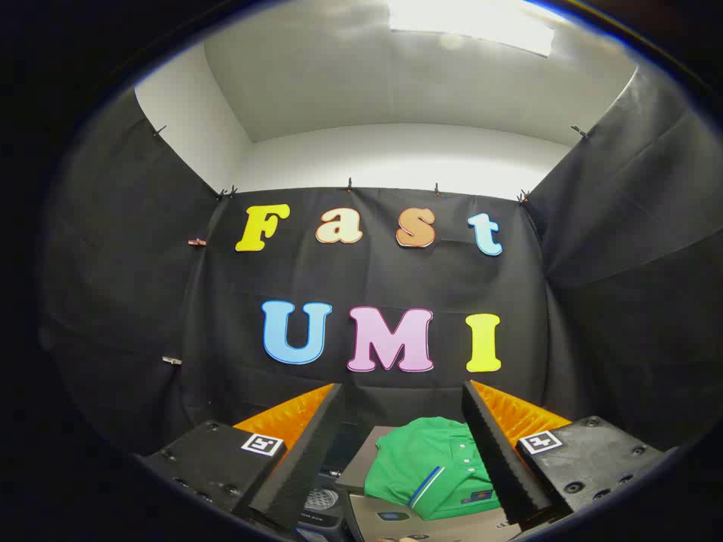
### What's the z-distance of the flat grey-brown board at [361, 463] from the camera? [millimetres]
That's 302 mm.

### What's the z-distance of the point at [434, 135] from the camera? [millimetres]
That's 1916 mm.

### What's the z-distance of the point at [504, 260] from the camera? [millimetres]
That's 1073 mm.

### What's the z-distance of the point at [516, 295] from the camera? [millimetres]
That's 980 mm.

### What's the z-distance of the point at [425, 266] from the camera? [millimetres]
That's 1109 mm.

### What's the z-distance of the point at [343, 123] from the camera? [millimetres]
That's 2081 mm.

